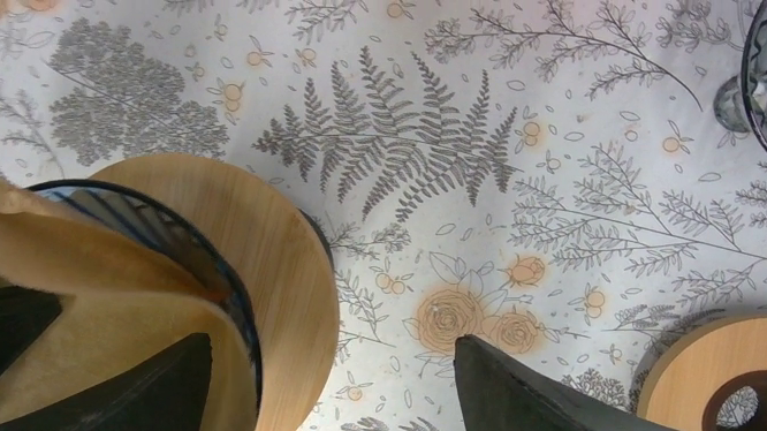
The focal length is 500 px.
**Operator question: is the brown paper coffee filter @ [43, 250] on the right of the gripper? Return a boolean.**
false

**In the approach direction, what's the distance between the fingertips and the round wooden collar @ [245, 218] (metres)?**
0.045 m

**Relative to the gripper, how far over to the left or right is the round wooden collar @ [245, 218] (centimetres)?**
3.0 cm left

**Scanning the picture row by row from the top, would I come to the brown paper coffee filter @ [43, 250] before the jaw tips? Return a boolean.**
true

